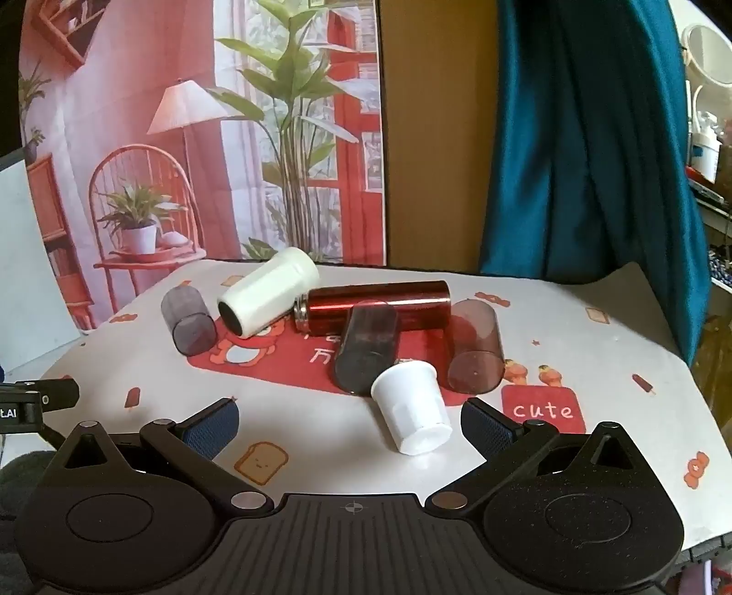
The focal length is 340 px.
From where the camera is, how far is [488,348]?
323 mm

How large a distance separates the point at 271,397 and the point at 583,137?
55.8cm

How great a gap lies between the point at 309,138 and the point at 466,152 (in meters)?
0.369

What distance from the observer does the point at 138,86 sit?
0.624m

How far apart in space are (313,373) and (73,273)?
1133 millimetres

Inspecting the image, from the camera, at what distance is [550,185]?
0.455 metres

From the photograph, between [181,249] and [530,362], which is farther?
[181,249]

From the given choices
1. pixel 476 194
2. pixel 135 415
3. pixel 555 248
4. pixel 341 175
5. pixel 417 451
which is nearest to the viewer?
pixel 417 451

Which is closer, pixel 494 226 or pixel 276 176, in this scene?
pixel 494 226

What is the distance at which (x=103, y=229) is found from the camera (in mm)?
858

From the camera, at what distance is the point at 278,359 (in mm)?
423

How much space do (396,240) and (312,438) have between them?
60.9cm

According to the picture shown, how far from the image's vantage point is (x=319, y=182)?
0.779 metres

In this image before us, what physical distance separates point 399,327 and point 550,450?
1.044ft

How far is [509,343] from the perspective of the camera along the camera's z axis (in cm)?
41.9

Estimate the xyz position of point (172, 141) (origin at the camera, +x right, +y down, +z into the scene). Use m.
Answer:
(-0.465, -0.468, 0.721)

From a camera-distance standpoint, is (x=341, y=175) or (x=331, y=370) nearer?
(x=331, y=370)

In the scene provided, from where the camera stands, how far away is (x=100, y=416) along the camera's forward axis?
332 millimetres

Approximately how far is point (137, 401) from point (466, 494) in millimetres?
420

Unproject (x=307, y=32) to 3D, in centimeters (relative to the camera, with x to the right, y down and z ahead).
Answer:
(-9.8, -65.8, 57.3)

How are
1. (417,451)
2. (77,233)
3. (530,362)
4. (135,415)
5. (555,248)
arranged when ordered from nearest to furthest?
(417,451)
(135,415)
(530,362)
(555,248)
(77,233)

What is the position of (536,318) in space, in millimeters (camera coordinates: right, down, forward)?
(283, -3, 464)

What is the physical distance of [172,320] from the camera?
1.358 feet
